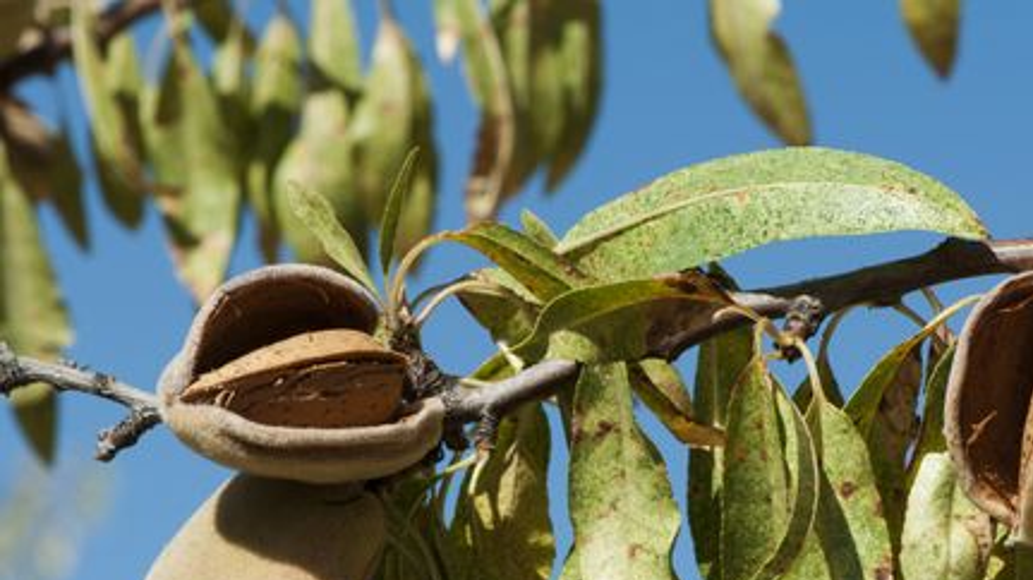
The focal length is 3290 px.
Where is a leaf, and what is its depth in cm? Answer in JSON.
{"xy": [760, 212], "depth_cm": 47.6}
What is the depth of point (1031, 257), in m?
0.475
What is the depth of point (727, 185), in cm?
48.1
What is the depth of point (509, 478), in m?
0.505
